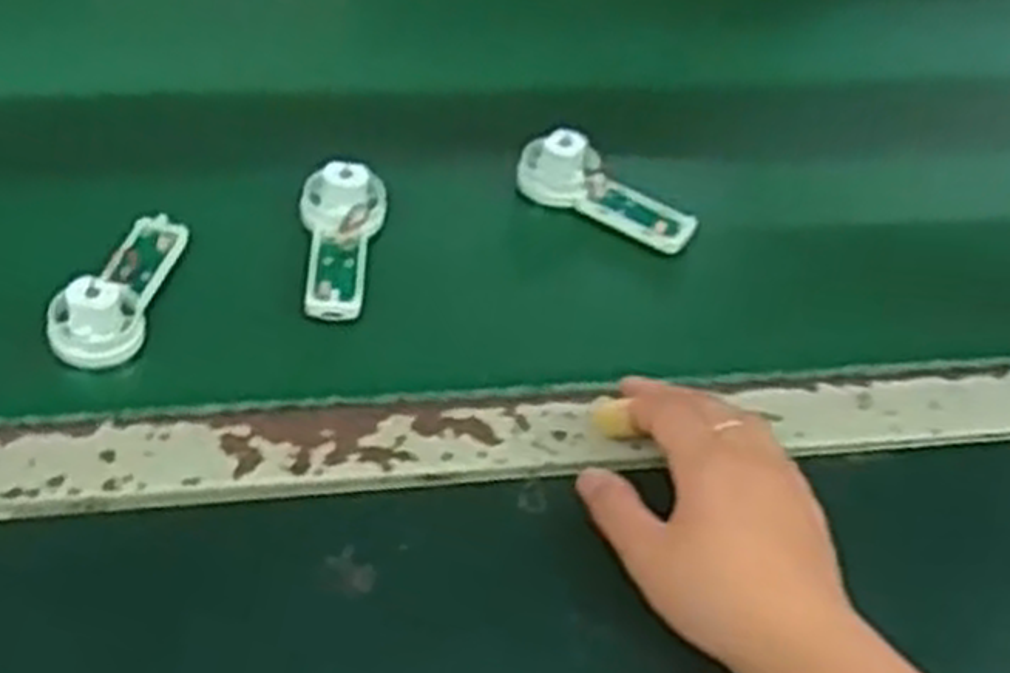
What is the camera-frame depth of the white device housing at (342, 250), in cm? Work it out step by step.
Edges: (343, 159), (343, 322)
Real span across the line of sight ≈ 7.7 cm
Span in the image = 322 - 159 = 163 px
Focal length ≈ 1230 px
Distance = focal length × real span / span in the image = 1230 × 7.7 / 163 = 58.1 cm
